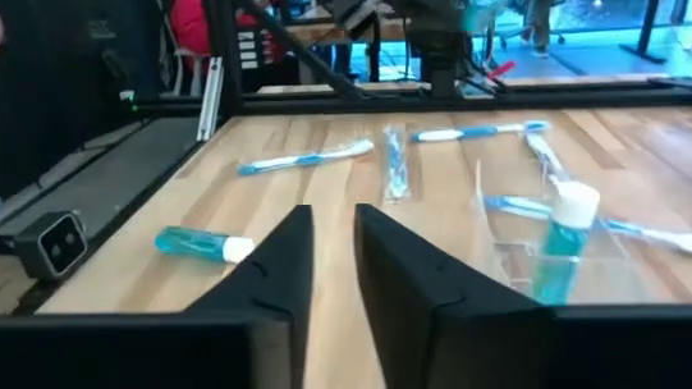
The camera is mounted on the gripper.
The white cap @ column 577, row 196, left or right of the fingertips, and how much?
Right by 0.142 m
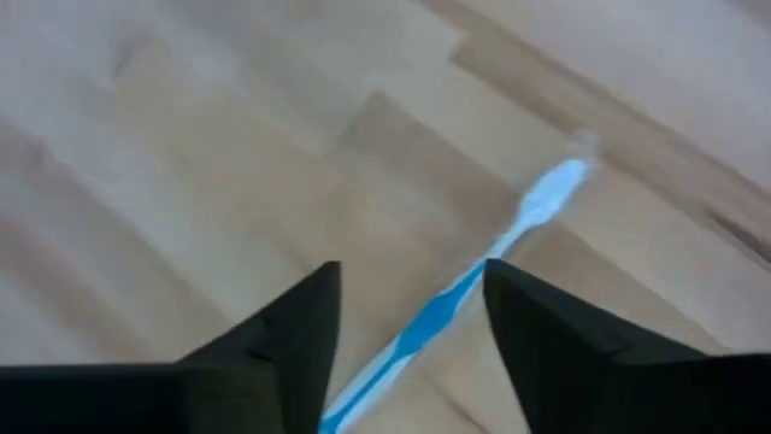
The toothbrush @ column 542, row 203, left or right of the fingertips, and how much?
Right by 0.060 m
